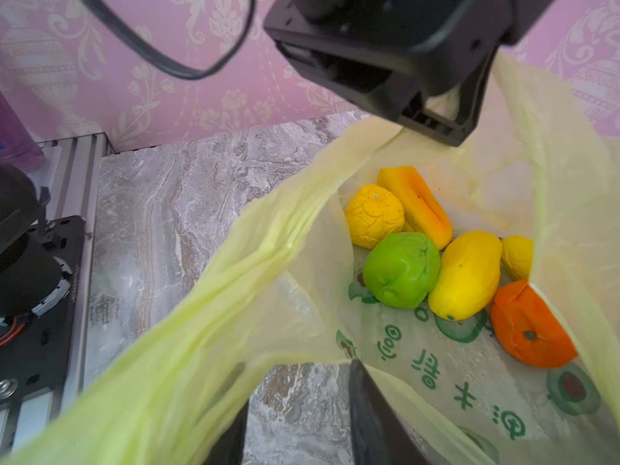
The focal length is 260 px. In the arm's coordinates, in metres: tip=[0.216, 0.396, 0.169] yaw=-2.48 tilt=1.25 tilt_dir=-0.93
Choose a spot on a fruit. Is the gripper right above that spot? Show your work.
Fruit: at (402, 269)
Spot straight below the gripper: (284, 443)
Offset right in the image ~ 0.106 m
Offset up in the image ~ 0.114 m
Image right, in the arm's axes = (cos(yaw), sin(yaw)) = (cos(-2.48), sin(-2.48)) = (-0.789, -0.614)
Image up, in the arm's axes = (-sin(yaw), cos(yaw)) = (0.614, -0.789)
Move = offset right * image right + offset up * image up = 0.106 * (-0.789, -0.614) + 0.114 * (0.614, -0.789) = (-0.014, -0.155) m
New position = tip + move = (0.216, 0.396) + (-0.014, -0.155) = (0.202, 0.241) m
Distance to move = sqrt((-0.014)**2 + (-0.155)**2) = 0.156 m
Lined up (within 0.02 m)? 0.156 >= 0.02, so no
